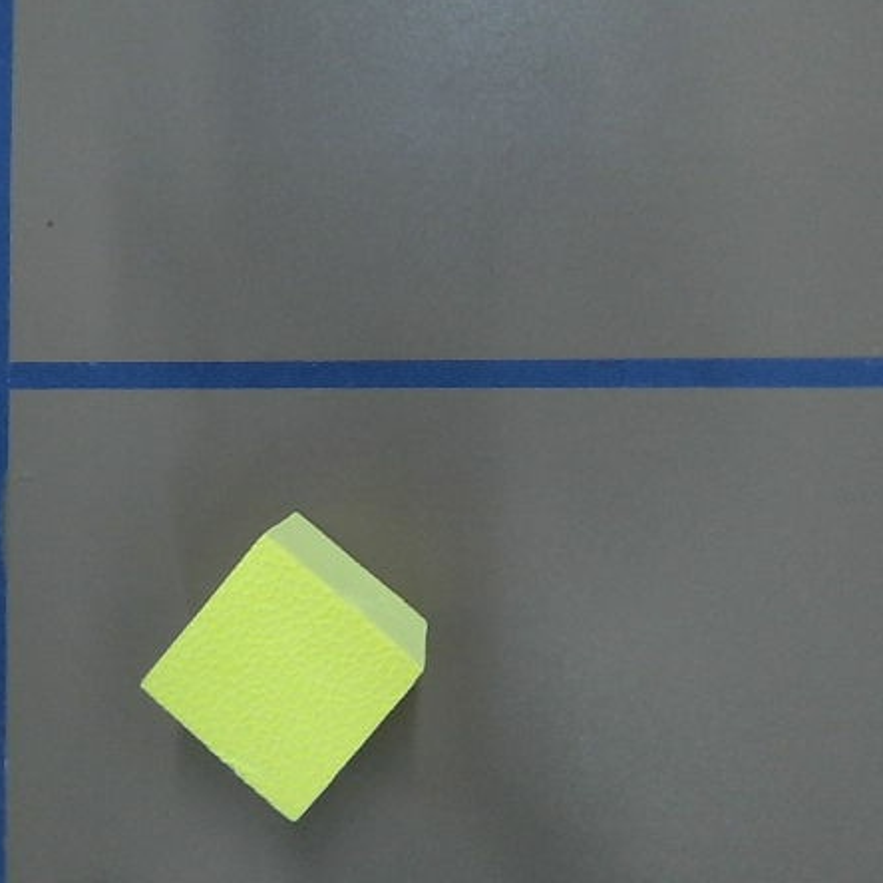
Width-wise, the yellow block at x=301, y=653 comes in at 0.060 m.
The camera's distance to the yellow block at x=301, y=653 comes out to 0.264 m.
